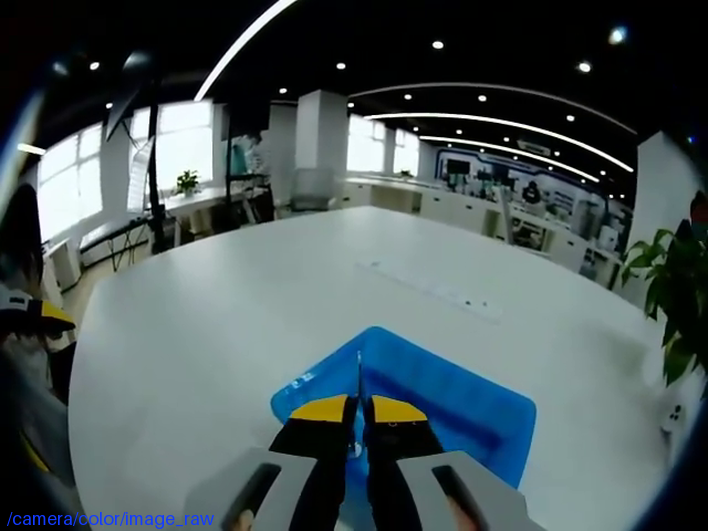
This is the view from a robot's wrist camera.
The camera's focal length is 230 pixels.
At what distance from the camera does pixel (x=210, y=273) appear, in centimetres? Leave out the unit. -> 40.5
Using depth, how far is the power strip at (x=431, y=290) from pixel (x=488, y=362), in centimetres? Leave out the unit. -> 17.6
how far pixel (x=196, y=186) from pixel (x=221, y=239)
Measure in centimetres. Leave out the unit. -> 270.4
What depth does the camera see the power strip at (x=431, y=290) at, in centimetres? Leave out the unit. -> 39.6
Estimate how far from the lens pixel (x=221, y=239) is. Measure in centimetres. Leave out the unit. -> 59.2
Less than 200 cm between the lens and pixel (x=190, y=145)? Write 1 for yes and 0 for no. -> 0
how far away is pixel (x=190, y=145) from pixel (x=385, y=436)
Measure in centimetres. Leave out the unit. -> 476.9
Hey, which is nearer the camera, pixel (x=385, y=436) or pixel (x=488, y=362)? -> pixel (x=385, y=436)
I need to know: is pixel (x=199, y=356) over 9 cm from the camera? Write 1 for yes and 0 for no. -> 1
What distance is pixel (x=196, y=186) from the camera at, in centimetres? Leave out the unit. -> 235.1
